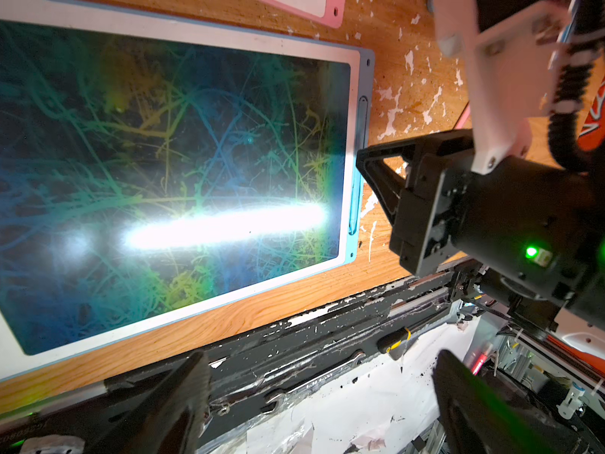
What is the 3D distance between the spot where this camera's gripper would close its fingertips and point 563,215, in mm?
128

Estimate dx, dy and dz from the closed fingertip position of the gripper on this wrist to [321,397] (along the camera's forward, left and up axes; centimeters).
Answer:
(25.6, -2.0, -17.0)

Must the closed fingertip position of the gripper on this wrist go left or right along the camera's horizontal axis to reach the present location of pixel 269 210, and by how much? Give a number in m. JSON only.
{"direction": "left", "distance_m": 0.034}

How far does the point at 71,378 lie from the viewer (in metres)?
0.193

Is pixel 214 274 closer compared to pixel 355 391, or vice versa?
pixel 214 274

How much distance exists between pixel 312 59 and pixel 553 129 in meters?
0.151

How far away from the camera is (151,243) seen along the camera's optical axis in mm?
181

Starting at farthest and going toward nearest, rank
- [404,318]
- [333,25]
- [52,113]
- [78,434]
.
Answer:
[404,318] → [78,434] → [333,25] → [52,113]

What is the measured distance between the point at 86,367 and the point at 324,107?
0.824 ft

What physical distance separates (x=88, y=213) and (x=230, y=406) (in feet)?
0.729

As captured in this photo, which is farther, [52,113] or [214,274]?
[214,274]

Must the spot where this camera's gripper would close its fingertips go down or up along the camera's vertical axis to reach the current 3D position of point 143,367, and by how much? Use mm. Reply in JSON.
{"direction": "down", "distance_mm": 57}

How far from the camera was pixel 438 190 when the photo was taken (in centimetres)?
12.6

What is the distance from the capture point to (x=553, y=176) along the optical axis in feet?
0.384

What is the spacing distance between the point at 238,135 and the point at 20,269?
0.465ft

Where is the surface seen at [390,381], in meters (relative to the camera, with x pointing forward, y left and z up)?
(0.440, -0.155, -0.251)

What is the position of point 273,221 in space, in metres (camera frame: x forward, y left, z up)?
(0.218, 0.023, 0.005)

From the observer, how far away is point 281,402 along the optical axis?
1.020 ft

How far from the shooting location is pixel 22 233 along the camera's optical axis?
0.149 metres

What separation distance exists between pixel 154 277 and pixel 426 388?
590 millimetres

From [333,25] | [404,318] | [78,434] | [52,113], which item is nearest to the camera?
[52,113]

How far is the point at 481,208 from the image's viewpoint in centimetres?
13.6

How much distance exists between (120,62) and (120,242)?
0.322 feet

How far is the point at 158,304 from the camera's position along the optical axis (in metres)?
0.199

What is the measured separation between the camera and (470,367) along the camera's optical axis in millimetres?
623

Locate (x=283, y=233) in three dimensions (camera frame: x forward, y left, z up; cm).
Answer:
(22.6, 1.6, -0.5)

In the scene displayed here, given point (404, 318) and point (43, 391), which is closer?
point (43, 391)
